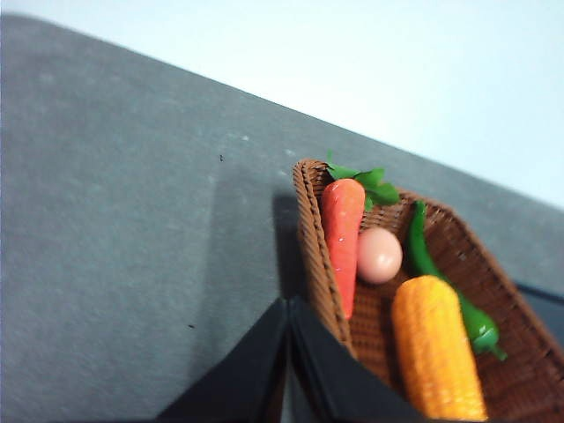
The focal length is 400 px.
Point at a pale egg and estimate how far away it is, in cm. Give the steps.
Position in the image: (379, 256)
Opposite edges: (380, 227), (380, 283)
Apparent size = 283 - 227 = 56 px
True size ~ 5.1 cm
Distance = focal length * true size / apparent size = 400 * 5.1 / 56 = 36.4 cm
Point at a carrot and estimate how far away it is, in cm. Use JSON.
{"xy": [343, 231], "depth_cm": 33.7}
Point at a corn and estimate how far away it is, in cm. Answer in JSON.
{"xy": [438, 350], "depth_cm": 25.4}
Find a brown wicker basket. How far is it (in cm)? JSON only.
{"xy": [310, 231], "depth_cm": 29.1}
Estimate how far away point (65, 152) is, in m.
0.364
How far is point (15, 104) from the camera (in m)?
0.396
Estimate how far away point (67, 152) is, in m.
0.366
